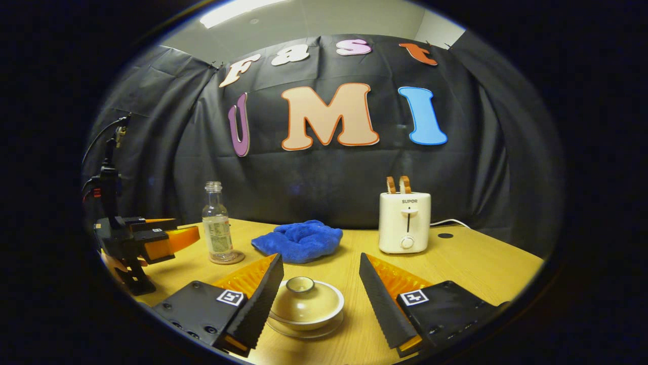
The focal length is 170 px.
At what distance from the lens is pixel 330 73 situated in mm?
613

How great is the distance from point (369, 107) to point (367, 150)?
21.4cm

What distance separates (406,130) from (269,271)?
670mm

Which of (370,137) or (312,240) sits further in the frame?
(370,137)

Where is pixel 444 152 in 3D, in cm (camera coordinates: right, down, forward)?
(47.4, -15.4, 50.6)

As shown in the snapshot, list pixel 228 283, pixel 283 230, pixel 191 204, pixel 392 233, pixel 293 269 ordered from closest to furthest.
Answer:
1. pixel 228 283
2. pixel 293 269
3. pixel 392 233
4. pixel 283 230
5. pixel 191 204

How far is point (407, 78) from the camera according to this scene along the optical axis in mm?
535

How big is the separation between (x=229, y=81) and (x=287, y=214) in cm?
101.5

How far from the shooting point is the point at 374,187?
1.995ft

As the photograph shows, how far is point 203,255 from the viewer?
29.9cm

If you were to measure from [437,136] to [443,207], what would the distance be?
325 mm

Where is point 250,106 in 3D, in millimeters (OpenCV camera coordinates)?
(-366, -455, 665)

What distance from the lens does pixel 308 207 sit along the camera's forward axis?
0.679 m

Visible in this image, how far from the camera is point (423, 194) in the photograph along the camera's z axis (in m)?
0.354

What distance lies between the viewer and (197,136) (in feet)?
2.424

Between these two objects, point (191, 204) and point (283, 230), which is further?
point (191, 204)

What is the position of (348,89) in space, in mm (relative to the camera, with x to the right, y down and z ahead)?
(104, -477, 592)

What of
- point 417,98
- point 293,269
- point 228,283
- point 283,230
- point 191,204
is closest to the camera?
point 228,283

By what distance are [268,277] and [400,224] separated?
0.354 metres

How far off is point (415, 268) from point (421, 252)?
0.329 feet

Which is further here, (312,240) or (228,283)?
(312,240)

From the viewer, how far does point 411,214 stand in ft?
1.157

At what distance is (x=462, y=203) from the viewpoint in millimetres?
486
